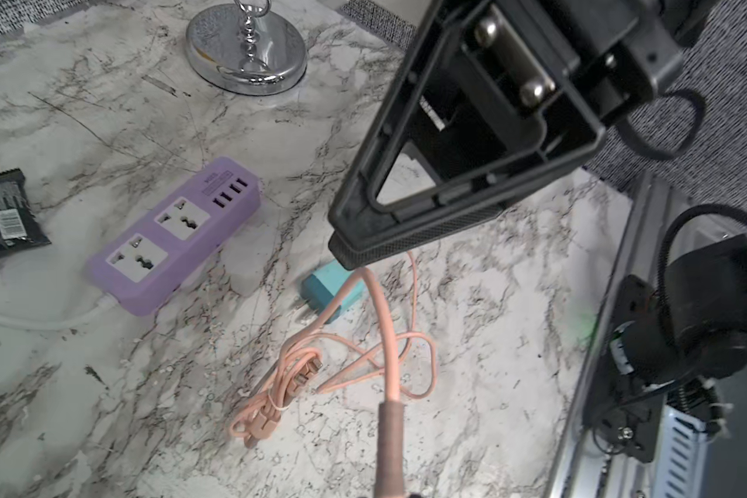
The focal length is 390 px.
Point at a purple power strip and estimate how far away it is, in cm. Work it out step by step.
Location: (175, 235)
Endpoints: (110, 294), (251, 172)
Span in pixels = √((251 − 110)² + (294 − 172)²) = 186 px
True span ≈ 15.7 cm
Depth = focal length × true span / span in pixels = 390 × 15.7 / 186 = 32.9 cm
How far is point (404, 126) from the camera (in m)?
0.12
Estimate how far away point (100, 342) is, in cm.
31.0
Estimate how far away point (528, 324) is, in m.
0.41
